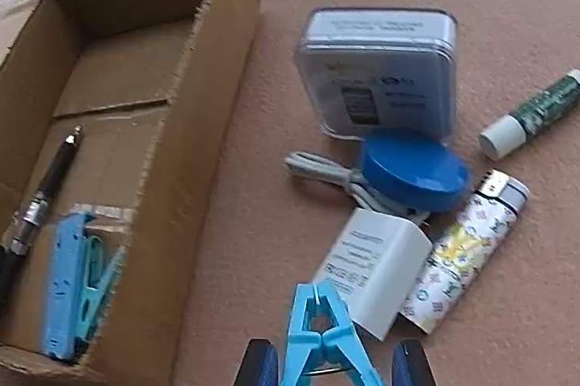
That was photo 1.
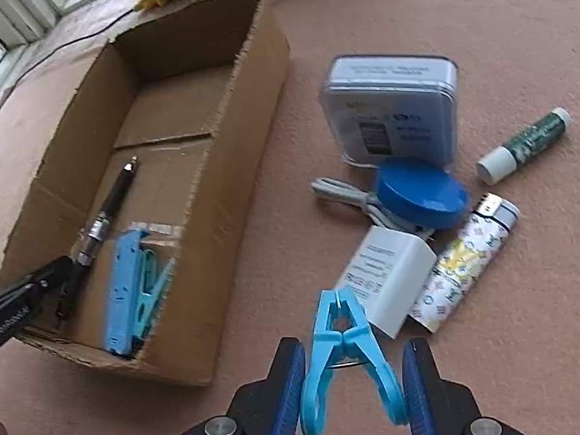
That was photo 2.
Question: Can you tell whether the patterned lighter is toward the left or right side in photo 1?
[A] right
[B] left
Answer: A

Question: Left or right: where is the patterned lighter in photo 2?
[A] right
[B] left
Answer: A

